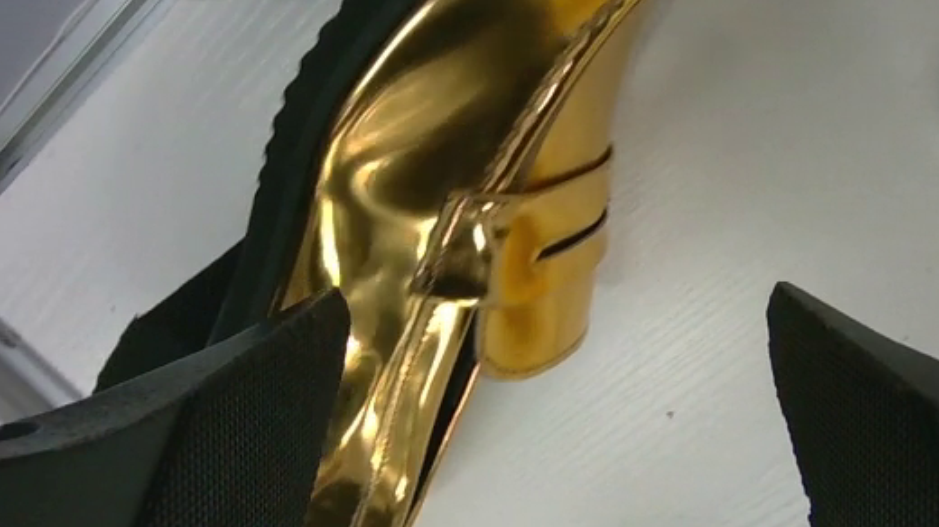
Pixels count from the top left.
The shiny gold shoe sits on which side of the fingers, left or right?
Answer:
Left.
How far is the shiny gold shoe in front of your fingers, counting only the direction they point, in centimeters?
Answer:
2.6 cm.
